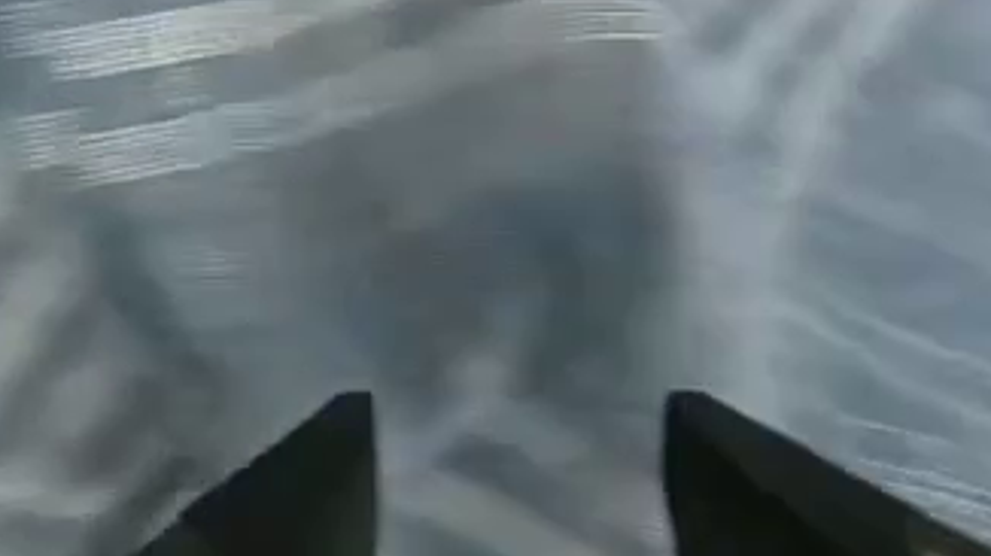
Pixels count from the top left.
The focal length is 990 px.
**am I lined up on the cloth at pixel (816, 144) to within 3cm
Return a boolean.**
false

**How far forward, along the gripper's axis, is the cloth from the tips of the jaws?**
9.5cm

